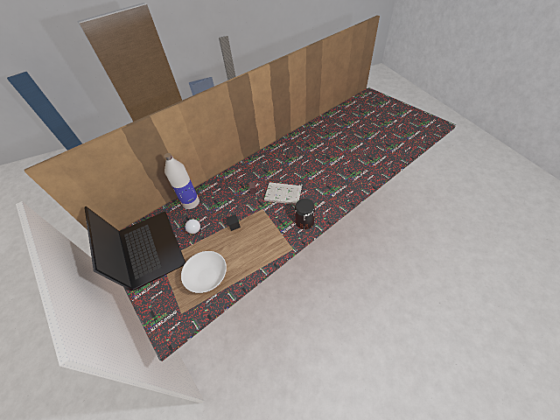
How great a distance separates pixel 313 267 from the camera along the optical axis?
2.018 meters

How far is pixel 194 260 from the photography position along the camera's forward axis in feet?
3.797

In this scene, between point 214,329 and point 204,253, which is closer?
point 204,253

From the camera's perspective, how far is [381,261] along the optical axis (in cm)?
201.3

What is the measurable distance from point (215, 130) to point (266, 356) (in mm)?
1340

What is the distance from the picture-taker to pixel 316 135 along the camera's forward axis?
1692mm

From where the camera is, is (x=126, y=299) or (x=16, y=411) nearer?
(x=126, y=299)

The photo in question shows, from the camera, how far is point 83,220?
3.963 ft

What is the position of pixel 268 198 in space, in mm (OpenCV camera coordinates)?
(-59, -59, 1380)

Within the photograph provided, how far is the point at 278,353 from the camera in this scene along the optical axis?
167.6 cm

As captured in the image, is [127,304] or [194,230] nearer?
[194,230]

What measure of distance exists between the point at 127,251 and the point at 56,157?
0.461 m

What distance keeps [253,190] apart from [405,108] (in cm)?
118.0

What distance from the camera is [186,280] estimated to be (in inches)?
43.63

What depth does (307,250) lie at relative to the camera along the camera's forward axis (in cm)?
210.8

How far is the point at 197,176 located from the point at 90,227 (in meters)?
0.558

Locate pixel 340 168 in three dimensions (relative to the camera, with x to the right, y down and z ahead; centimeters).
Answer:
(33.0, -22.6, 149.7)
